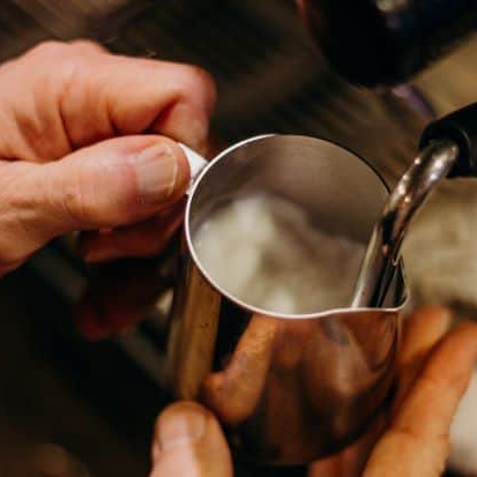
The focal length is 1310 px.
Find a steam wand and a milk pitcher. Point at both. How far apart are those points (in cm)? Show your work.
Steam wand: pixel (462, 155), depth ~ 41.1 cm
Milk pitcher: pixel (274, 350), depth ~ 44.1 cm
Offset across the image ~ 8.7 cm
Depth offset = 44.1 - 41.1 = 3.0 cm
Total distance = sqrt(offset across the image**2 + depth offset**2) = sqrt(8.7**2 + 3.0**2) = 9.2 cm
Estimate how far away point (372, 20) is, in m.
0.37
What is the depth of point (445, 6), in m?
0.37
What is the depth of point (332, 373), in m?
0.45
